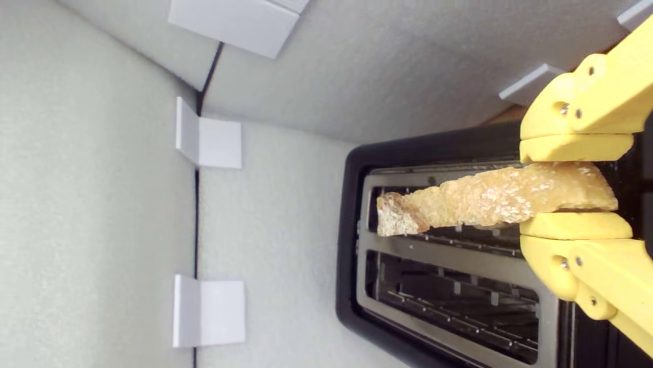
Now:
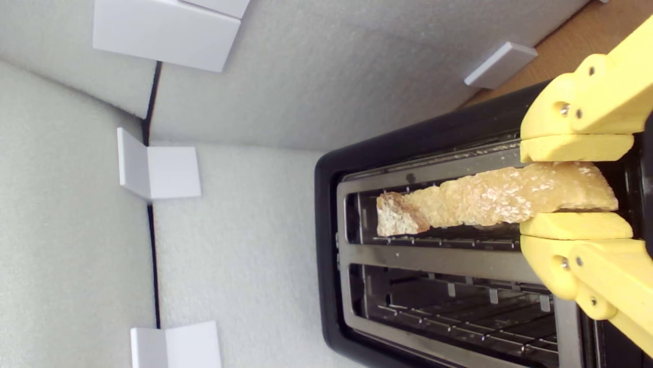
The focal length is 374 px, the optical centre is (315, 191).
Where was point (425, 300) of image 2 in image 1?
[431, 293]
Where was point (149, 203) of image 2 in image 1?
[196, 168]
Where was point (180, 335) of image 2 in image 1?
[213, 288]
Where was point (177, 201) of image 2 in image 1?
[221, 170]
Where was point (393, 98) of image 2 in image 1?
[429, 102]
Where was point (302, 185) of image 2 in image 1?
[331, 171]
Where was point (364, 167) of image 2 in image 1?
[393, 164]
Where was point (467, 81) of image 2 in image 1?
[501, 95]
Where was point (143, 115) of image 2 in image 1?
[199, 88]
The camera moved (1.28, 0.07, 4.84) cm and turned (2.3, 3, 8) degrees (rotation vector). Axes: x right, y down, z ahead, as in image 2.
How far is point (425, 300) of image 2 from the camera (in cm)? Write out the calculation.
Match in image 1: (431, 293)
Lens distortion: small
Without the rotation = (431, 293) rotated by (-2.3, -3, -8) degrees = (425, 292)
Disparity in y = 292 - 300 = -8 px, too small to triangulate
Depth by eye ≈ 41.4 cm
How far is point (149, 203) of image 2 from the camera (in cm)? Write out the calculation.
Match in image 1: (196, 168)
Lens distortion: small
Without the rotation = (196, 168) rotated by (-2.3, -3, -8) degrees = (173, 201)
Disparity in x = 173 - 149 = 24 px
Pixels from centre = 173 - 315 = -142 px
Depth = (focal length × move right - pixels from centre × move ahead) / disparity = (374 × 1.28 - (-142) × 4.84) / 24 = (478.72 - (-687.28)) / 24 = 1166 / 24 = 48.6 cm
